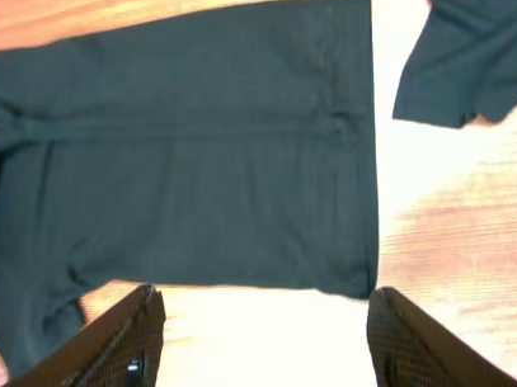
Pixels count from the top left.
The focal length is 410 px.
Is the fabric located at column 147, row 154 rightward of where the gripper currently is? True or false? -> false
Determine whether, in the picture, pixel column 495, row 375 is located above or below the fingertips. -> Pixel column 495, row 375 appears below the fingertips in the picture.
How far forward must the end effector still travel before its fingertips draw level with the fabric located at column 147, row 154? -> 14.2in ahead.
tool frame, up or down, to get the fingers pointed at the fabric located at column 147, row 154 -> It's down.
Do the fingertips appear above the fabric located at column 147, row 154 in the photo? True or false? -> False.
